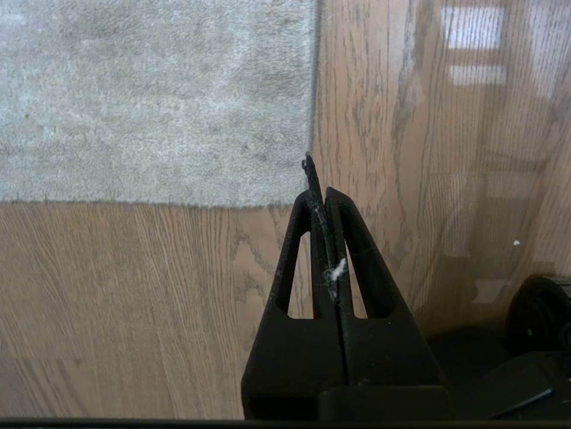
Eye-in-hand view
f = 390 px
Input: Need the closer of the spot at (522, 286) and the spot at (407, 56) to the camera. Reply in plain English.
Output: It's the spot at (407, 56).
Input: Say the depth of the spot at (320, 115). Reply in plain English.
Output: That's 45.6cm.
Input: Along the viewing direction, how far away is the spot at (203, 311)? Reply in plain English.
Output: Its depth is about 58.2cm.
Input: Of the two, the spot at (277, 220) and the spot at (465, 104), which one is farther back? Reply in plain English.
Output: The spot at (277, 220) is the more distant one.
